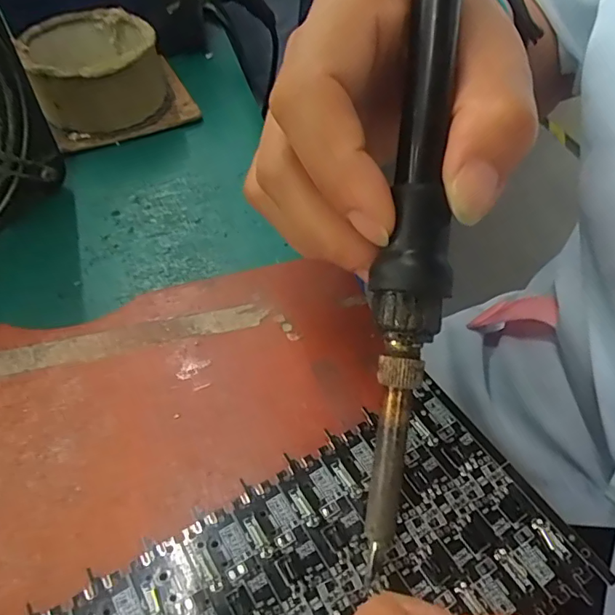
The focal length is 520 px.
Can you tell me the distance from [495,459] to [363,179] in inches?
3.97

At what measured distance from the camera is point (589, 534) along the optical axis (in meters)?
0.246

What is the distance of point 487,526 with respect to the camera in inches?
6.02

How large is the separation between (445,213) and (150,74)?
28.2 centimetres

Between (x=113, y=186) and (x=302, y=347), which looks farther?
(x=113, y=186)

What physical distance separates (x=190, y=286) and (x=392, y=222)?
0.110 metres

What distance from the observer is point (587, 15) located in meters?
0.283

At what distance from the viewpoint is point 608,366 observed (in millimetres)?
230

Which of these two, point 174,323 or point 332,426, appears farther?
point 174,323

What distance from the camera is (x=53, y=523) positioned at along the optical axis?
157mm

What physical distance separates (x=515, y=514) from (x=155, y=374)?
13.1 centimetres

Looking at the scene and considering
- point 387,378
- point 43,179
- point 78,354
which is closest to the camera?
point 387,378

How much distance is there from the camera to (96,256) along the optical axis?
0.285m

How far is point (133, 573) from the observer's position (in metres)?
0.143

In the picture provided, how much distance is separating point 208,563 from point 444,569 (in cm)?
6.7

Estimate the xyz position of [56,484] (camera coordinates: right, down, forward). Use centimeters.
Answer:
(-8.0, 5.6, 16.5)

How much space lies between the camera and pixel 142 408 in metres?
0.182

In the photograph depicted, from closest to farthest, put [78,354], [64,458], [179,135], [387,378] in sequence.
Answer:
1. [387,378]
2. [64,458]
3. [78,354]
4. [179,135]

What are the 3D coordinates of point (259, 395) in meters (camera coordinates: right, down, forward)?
(-0.017, 0.032, 0.186)

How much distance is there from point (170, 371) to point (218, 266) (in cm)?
9.9

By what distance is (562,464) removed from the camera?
266mm

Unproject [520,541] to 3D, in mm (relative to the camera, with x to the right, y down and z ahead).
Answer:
(63, 69, 150)
